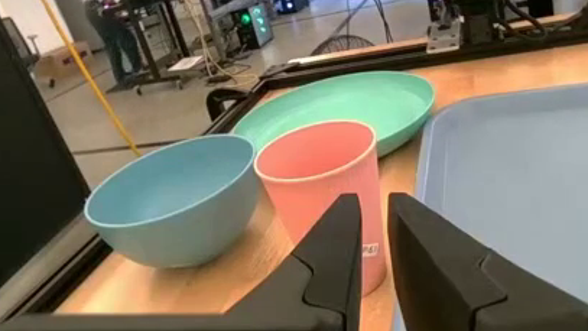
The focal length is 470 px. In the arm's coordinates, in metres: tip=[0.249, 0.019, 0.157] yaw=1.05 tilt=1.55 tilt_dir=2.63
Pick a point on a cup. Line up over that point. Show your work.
Cup: at (340, 151)
Where the gripper would land: below the image
Gap right in the image ≈ -0.020 m
Gap up in the image ≈ 0.211 m
Image right, in the arm's axes = (cos(yaw), sin(yaw)) = (cos(1.05), sin(1.05)) = (0.498, 0.867)
Image up, in the arm's axes = (-sin(yaw), cos(yaw)) = (-0.867, 0.498)
Move = gap right × image right + gap up × image up = -0.020 × (0.498, 0.867) + 0.211 × (-0.867, 0.498) = (-0.193, 0.088) m
Goal = tip + move = (0.249, 0.019) + (-0.193, 0.088) = (0.056, 0.107) m
Distance to move = √((-0.193)² + 0.088²) = 0.212 m
Lined up to begin with (within 0.02 m)? 0.212 ≥ 0.02, so no
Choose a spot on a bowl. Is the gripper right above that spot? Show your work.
Bowl: at (172, 221)
Where the gripper would land: below the image
Gap right in the image ≈ -0.149 m
Gap up in the image ≈ 0.196 m
Image right, in the arm's axes = (cos(yaw), sin(yaw)) = (cos(1.05), sin(1.05)) = (0.498, 0.867)
Image up, in the arm's axes = (-sin(yaw), cos(yaw)) = (-0.867, 0.498)
Move = gap right × image right + gap up × image up = -0.149 × (0.498, 0.867) + 0.196 × (-0.867, 0.498) = (-0.244, -0.032) m
Goal = tip + move = (0.249, 0.019) + (-0.244, -0.032) = (0.005, -0.013) m
Distance to move = √((-0.244)² + (-0.032)²) = 0.246 m
Lined up (within 0.02 m)? 0.246 ≥ 0.02, so no
